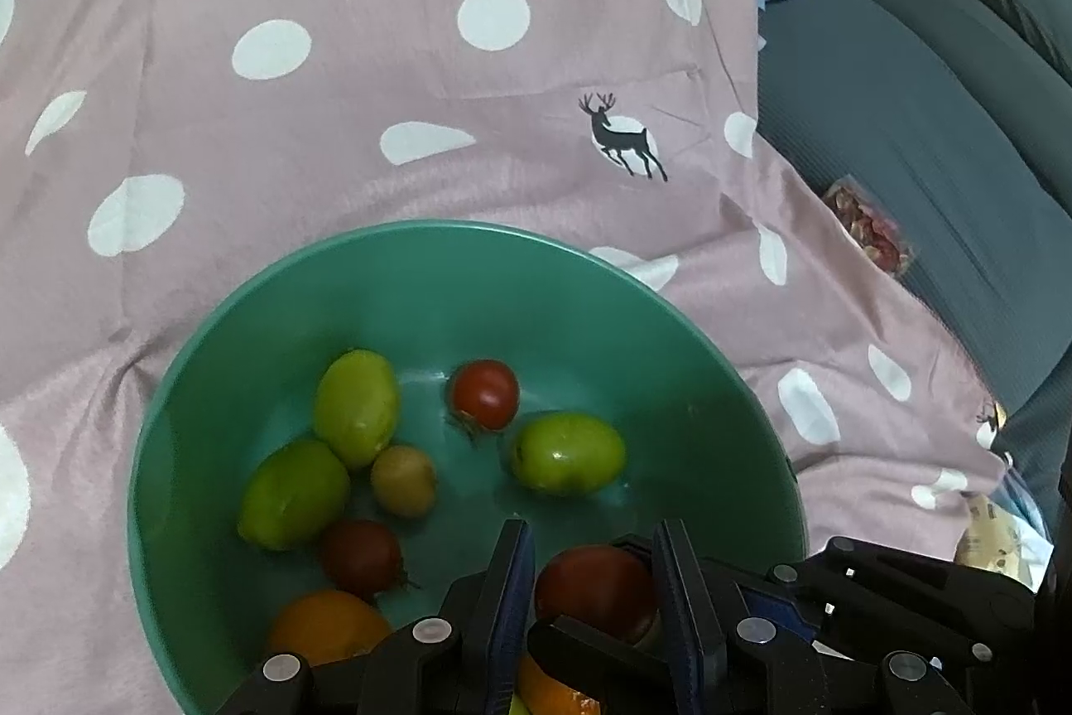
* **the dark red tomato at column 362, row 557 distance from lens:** 15.4 cm
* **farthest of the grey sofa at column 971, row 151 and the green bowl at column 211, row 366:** the grey sofa
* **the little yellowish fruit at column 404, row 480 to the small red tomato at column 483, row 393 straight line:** 5.2 cm
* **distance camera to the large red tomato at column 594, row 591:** 11.0 cm
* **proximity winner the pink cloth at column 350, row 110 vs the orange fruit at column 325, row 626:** the orange fruit
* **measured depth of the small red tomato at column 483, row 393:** 20.8 cm
